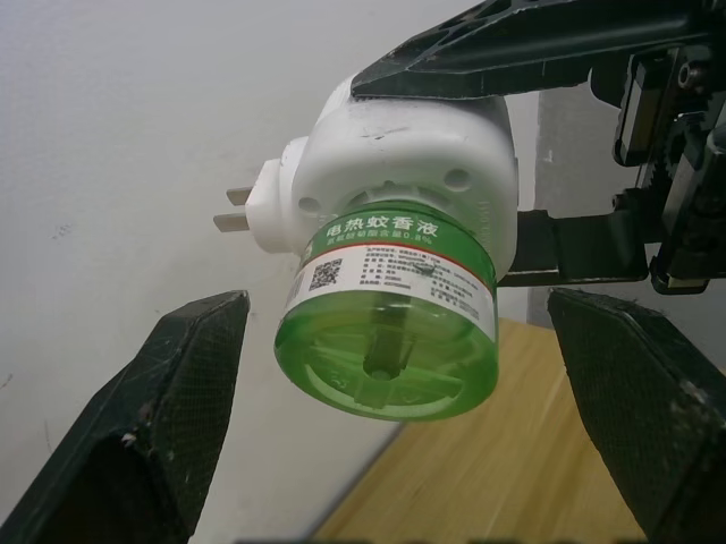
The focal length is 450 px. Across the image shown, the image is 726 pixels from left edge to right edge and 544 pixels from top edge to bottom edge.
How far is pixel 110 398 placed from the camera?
6.3 centimetres

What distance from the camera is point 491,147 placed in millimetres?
88

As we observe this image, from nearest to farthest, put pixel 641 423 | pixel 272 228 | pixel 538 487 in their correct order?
pixel 641 423, pixel 272 228, pixel 538 487

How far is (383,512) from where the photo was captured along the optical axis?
0.342 metres

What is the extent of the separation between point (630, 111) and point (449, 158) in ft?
0.183

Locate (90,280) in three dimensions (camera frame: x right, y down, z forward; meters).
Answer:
(-0.132, 0.005, 0.217)

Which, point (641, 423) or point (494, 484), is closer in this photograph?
point (641, 423)

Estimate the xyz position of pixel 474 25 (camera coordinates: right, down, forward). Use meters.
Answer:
(0.023, -0.050, 0.090)

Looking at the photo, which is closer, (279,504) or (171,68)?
(171,68)

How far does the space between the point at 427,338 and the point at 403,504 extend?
32.0 centimetres

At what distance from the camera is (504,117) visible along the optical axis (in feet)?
0.324

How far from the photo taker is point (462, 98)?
3.57 inches

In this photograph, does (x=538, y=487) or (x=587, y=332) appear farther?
(x=538, y=487)

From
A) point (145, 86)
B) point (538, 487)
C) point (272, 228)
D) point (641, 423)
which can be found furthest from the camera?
point (538, 487)

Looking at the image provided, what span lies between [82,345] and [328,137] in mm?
191

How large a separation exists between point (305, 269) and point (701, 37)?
3.47 inches

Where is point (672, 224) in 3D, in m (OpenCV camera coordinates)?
(0.078, -0.011, 0.110)

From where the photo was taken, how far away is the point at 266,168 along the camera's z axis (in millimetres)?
114

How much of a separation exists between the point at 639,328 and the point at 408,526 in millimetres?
313

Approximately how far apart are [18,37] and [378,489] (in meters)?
0.363

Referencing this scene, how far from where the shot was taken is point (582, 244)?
12.6cm

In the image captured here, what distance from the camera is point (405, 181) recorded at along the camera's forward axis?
0.298ft

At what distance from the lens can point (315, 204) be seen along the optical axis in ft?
0.329
